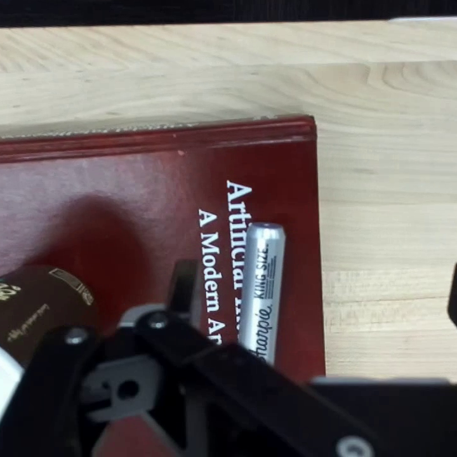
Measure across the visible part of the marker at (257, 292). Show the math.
Actual size ≈ 1.9 cm
Endpoints: (243, 291), (280, 294)
Apparent size = √((280 − 243)² + (294 − 291)²) = 37 px
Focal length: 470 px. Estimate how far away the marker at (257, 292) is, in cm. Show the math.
Depth = focal length × actual size / apparent size = 470 × 1.9 / 37 = 24.1 cm
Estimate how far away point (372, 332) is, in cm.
30.9
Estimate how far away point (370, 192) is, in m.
0.289
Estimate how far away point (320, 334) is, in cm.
27.0
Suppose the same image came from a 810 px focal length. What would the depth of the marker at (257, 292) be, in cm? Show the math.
Depth = focal length × actual size / apparent size = 810 × 1.9 / 37 = 41.6 cm
